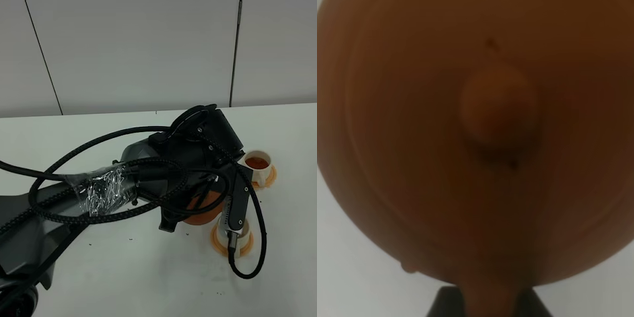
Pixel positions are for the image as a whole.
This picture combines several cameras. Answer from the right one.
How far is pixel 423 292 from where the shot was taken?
328 millimetres

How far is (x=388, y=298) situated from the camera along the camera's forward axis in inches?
13.56

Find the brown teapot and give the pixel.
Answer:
[498,132]

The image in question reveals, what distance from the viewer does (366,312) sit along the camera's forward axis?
359 millimetres

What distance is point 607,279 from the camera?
0.938ft

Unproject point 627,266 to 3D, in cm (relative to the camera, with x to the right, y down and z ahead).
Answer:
(8.2, 5.8, 27.4)

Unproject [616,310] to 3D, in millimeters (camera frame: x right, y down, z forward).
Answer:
(81, 88, 292)

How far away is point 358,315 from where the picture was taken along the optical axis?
0.363 meters

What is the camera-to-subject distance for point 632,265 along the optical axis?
273mm

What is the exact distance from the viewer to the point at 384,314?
1.161ft

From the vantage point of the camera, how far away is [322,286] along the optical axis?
35.4 cm

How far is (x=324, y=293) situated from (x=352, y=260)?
0.047 metres
